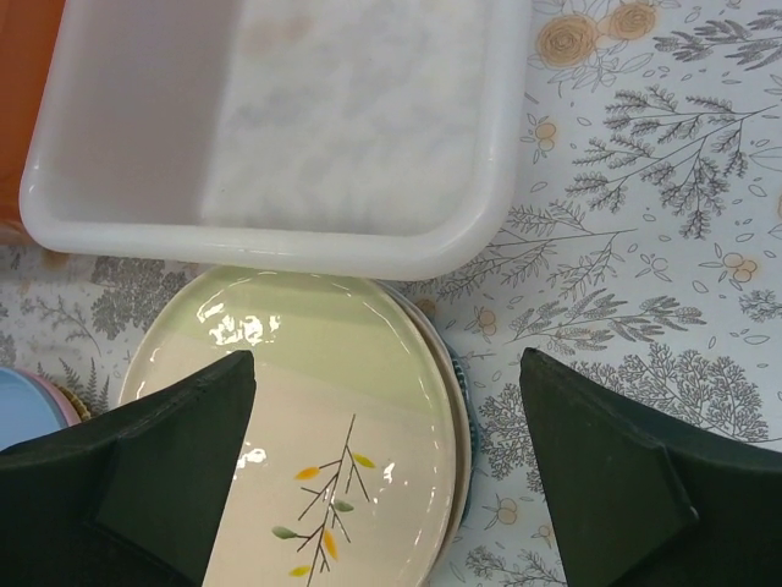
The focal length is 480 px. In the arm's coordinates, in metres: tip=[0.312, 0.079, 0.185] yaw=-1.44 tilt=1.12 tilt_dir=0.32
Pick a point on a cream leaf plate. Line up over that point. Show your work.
Cream leaf plate: at (340, 498)
Where the gripper would land: (461, 376)
Error right in the image ≈ -0.060 m
Error up in the image ≈ -0.061 m
Image right, in the arm's axes = (cos(yaw), sin(yaw)) = (cos(-1.44), sin(-1.44)) = (0.130, -0.991)
Image up, in the arm's axes = (-sin(yaw), cos(yaw)) = (0.991, 0.130)
Move = error right × image right + error up × image up = -0.060 × (0.130, -0.991) + (-0.061) × (0.991, 0.130) = (-0.068, 0.052) m
Goal = tip + move = (0.312, 0.079) + (-0.068, 0.052) = (0.244, 0.131) m
Distance to move = √((-0.068)² + 0.052²) = 0.086 m
Lined up before the move (within 0.02 m)? 0.086 ≥ 0.02, so no
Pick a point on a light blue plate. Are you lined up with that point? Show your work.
Light blue plate: at (28, 416)
Where the gripper would land: (461, 376)
Error right in the image ≈ -0.375 m
Error up in the image ≈ -0.027 m
Image right, in the arm's axes = (cos(yaw), sin(yaw)) = (cos(-1.44), sin(-1.44)) = (0.130, -0.991)
Image up, in the arm's axes = (-sin(yaw), cos(yaw)) = (0.991, 0.130)
Move = error right × image right + error up × image up = -0.375 × (0.130, -0.991) + (-0.027) × (0.991, 0.130) = (-0.076, 0.368) m
Goal = tip + move = (0.312, 0.079) + (-0.076, 0.368) = (0.236, 0.447) m
Distance to move = √((-0.076)² + 0.368²) = 0.376 m
Lined up (within 0.02 m)? 0.376 ≥ 0.02, so no
